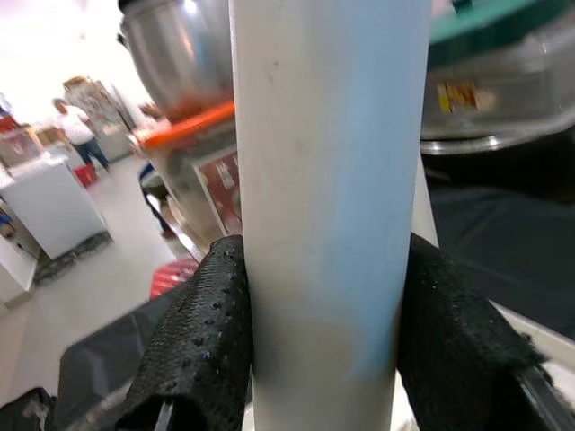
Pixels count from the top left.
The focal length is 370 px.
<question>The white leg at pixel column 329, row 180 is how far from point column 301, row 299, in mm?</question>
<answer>23 millimetres</answer>
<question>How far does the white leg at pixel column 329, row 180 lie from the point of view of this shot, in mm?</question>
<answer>63 millimetres</answer>
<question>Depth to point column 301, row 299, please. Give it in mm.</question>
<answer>69 millimetres</answer>
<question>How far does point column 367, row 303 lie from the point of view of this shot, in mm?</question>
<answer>69 millimetres</answer>
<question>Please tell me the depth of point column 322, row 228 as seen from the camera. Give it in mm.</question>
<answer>65 millimetres</answer>
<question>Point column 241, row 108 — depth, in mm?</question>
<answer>70 millimetres</answer>
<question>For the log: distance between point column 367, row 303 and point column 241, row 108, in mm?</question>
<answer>44 millimetres</answer>
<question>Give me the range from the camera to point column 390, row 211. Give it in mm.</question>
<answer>67 millimetres</answer>
